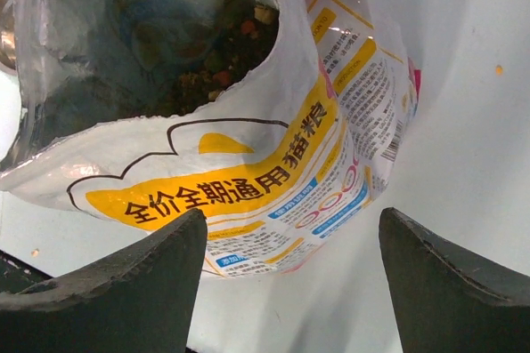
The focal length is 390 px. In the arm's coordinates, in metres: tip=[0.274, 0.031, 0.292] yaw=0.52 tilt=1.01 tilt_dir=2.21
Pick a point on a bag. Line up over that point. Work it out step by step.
Bag: pixel (274, 159)
Spot straight below the gripper: (320, 214)
Gap right in the image ≈ -0.010 m
Gap up in the image ≈ 0.024 m
Image right, in the arm's axes = (cos(yaw), sin(yaw)) = (cos(0.52), sin(0.52)) = (0.868, 0.497)
Image up, in the arm's axes = (-sin(yaw), cos(yaw)) = (-0.497, 0.868)
Move = gap right * image right + gap up * image up = -0.010 * (0.868, 0.497) + 0.024 * (-0.497, 0.868) = (-0.021, 0.016) m
New position = tip + move = (0.274, 0.031) + (-0.021, 0.016) = (0.253, 0.047) m
Distance to move = sqrt((-0.021)^2 + 0.016^2) = 0.026 m
Lined up before moving (within 0.02 m)? 0.026 >= 0.02, so no
